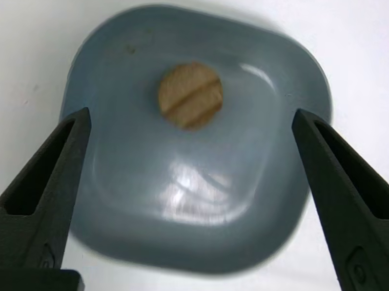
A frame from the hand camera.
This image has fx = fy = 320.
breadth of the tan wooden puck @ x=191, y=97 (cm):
3.3
